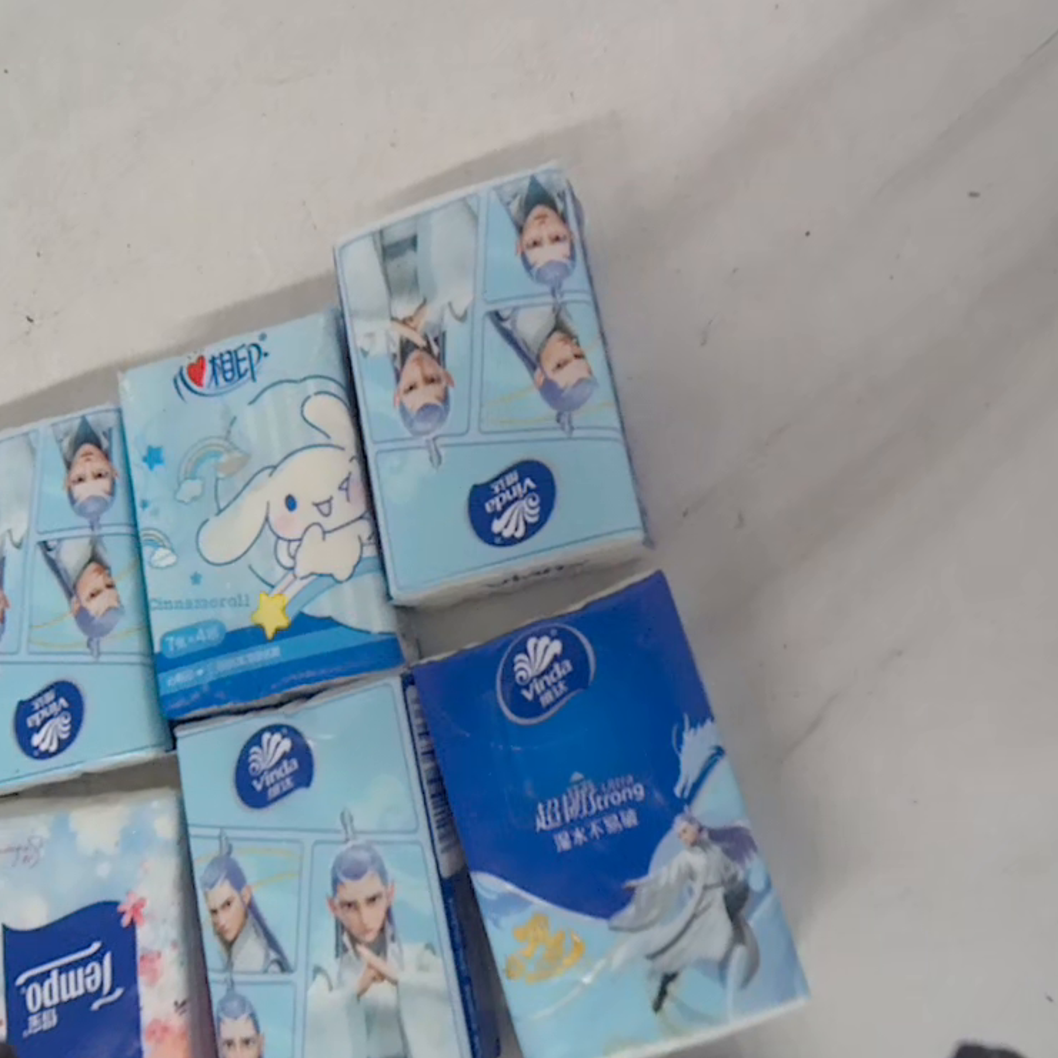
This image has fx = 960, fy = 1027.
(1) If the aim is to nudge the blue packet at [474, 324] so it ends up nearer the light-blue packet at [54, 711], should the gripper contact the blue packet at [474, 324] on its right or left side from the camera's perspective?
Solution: right
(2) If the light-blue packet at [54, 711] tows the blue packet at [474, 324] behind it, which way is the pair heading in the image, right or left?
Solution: left
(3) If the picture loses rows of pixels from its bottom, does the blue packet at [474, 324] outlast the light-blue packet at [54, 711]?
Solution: yes
